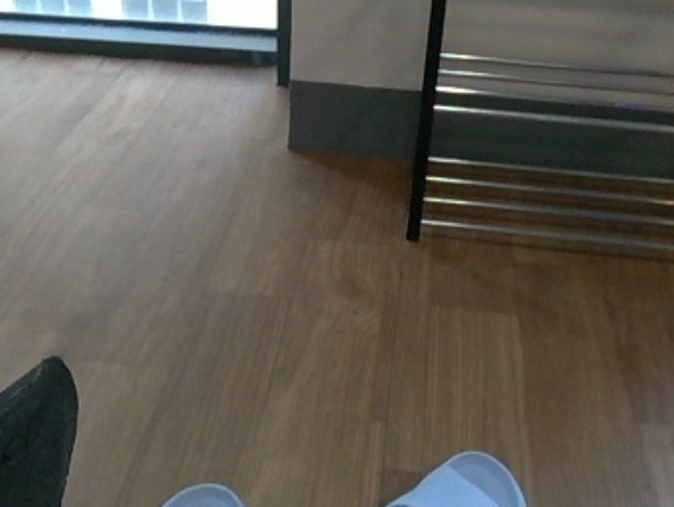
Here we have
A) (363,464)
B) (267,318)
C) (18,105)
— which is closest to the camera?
(363,464)

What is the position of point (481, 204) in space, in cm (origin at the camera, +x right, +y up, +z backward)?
(20.1, 6.9, -110.0)

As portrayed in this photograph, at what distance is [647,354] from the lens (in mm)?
872

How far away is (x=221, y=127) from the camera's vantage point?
52.38 inches

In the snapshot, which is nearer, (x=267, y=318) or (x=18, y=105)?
(x=267, y=318)

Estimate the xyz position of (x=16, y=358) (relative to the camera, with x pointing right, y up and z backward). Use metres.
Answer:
(-0.345, -0.112, -0.841)

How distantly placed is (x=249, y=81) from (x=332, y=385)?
0.84 metres

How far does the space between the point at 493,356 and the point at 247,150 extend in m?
0.58

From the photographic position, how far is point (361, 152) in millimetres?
1252

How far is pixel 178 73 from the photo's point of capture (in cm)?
152.5

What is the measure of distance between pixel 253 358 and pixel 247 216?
0.29 m

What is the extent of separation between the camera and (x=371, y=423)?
2.559 feet

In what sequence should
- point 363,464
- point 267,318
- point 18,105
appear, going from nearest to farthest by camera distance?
point 363,464 < point 267,318 < point 18,105

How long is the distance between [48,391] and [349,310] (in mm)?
834

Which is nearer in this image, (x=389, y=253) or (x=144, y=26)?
(x=389, y=253)

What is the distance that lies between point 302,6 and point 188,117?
327mm

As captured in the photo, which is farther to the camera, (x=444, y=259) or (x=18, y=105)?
(x=18, y=105)

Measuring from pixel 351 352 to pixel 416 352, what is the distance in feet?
0.23

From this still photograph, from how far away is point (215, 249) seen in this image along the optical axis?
101.8 cm

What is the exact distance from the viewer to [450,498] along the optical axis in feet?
2.17

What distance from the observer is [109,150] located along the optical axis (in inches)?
49.19

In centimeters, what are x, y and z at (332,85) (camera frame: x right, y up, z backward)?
(-0.8, 25.8, -120.0)

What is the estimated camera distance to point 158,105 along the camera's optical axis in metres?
1.40
